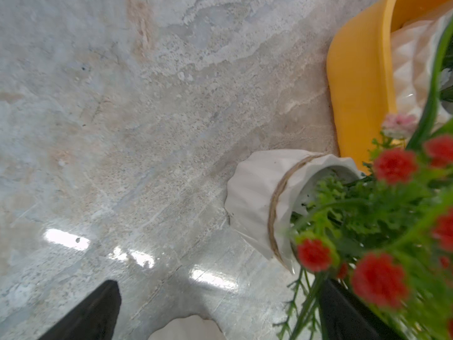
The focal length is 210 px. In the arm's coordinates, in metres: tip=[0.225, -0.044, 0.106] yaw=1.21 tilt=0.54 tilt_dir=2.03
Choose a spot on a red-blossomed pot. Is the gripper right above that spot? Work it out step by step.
Red-blossomed pot: at (263, 198)
Where the gripper would land: (180, 222)
Error right in the picture: about 0.046 m
Error up in the picture: about 0.027 m
Picture right, in the arm's axes = (cos(yaw), sin(yaw)) = (cos(1.21), sin(1.21)) = (0.353, 0.936)
Picture up, in the arm's axes = (-sin(yaw), cos(yaw)) = (-0.936, 0.353)
Move = error right * picture right + error up * picture up = 0.046 * (0.353, 0.936) + 0.027 * (-0.936, 0.353) = (-0.009, 0.053) m
Goal = tip + move = (0.225, -0.044) + (-0.009, 0.053) = (0.216, 0.009) m
Distance to move = sqrt((-0.009)^2 + 0.053^2) = 0.054 m
Lined up (within 0.02 m)? 0.054 >= 0.02, so no
